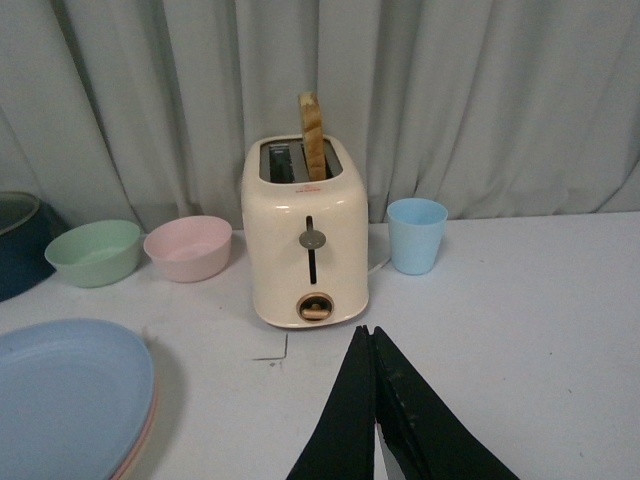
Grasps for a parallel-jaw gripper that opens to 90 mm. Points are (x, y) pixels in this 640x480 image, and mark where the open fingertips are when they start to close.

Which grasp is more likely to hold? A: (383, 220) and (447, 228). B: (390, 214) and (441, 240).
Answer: A

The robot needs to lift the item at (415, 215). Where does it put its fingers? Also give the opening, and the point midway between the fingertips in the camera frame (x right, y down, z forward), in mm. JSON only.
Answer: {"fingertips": [[381, 223], [448, 231]], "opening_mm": 90, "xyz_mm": [127, -24, 540]}

